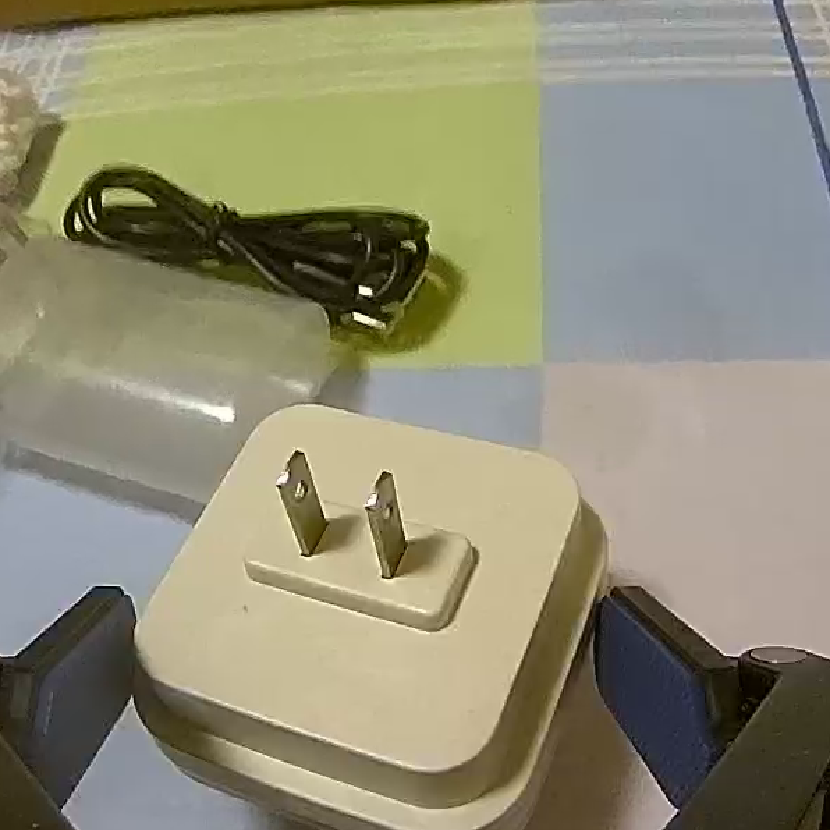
**Question:** Printed on a clear overhead transparency and flipped over, which side of the square white plug adapter would the frosted plastic cylinder near (149,371) show up on, left or right?
**Answer:** right

**Question:** Interpolating halfway from the square white plug adapter toward the frosted plastic cylinder near (149,371), is the new point to the left or right of where you started?
**Answer:** left

**Question:** To bring the camera into contact with one of the square white plug adapter or the frosted plastic cylinder near (149,371), which needs more travel?
**Answer:** the frosted plastic cylinder

